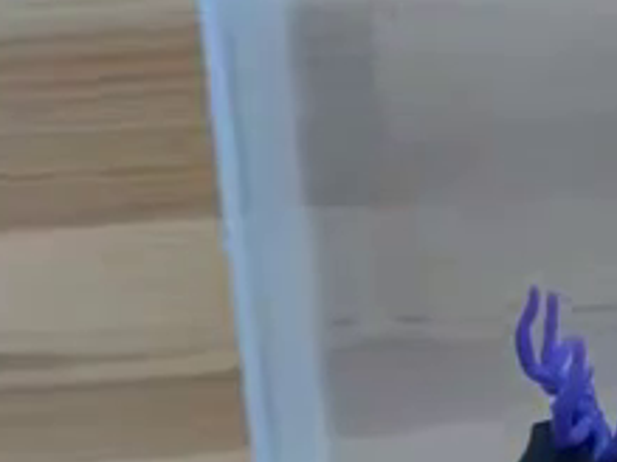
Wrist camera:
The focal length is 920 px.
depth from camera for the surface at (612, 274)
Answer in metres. 0.170 metres
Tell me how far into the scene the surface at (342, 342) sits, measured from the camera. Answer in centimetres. 17.4 centimetres
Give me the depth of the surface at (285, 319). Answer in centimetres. 17.4 centimetres
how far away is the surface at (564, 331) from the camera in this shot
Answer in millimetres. 172 millimetres
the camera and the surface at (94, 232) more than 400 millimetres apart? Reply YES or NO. NO
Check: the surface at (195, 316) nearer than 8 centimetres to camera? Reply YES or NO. NO
